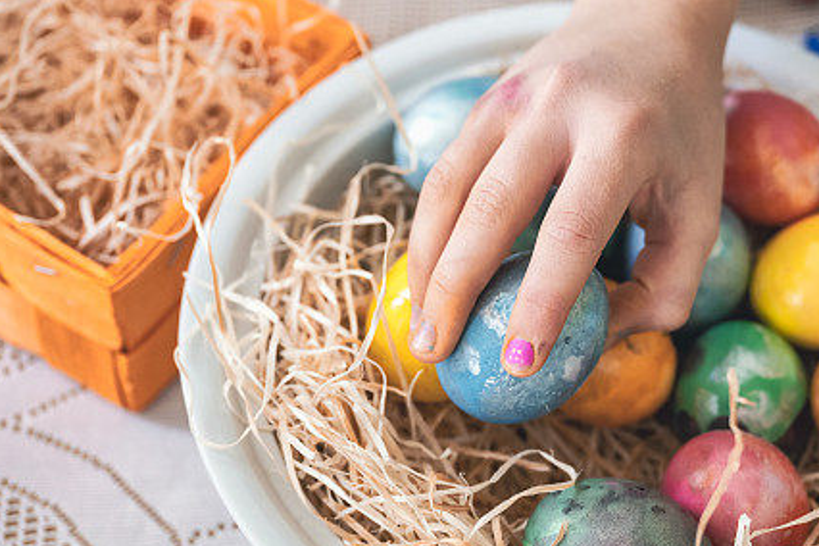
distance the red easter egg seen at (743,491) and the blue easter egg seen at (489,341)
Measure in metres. 0.085 metres
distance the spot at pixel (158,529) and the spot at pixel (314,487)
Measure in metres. 0.089 metres
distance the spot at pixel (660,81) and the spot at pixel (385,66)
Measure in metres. 0.117 metres
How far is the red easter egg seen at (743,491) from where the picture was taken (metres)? 0.485 metres
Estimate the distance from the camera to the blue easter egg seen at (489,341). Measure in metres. 0.472 metres
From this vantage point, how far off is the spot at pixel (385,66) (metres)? 0.571 metres
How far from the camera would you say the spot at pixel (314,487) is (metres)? 0.491 metres
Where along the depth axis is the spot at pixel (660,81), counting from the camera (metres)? 0.495 metres
